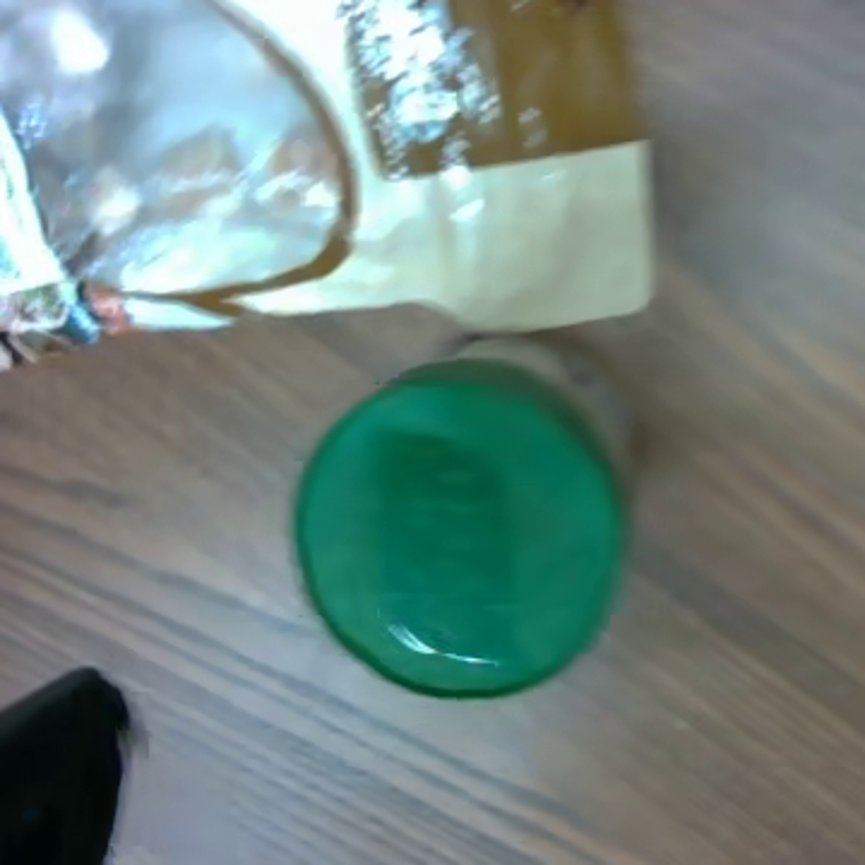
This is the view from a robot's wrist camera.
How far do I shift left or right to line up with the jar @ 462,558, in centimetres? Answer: 1.2 cm to the left.
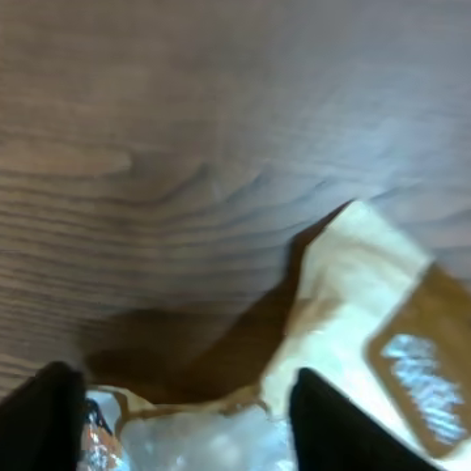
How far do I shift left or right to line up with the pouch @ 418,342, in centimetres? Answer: 9.7 cm to the right.
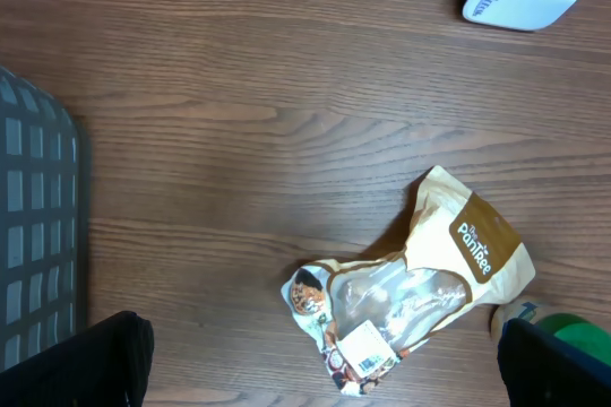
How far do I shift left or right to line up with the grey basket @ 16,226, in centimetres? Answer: 19.6 cm to the left.
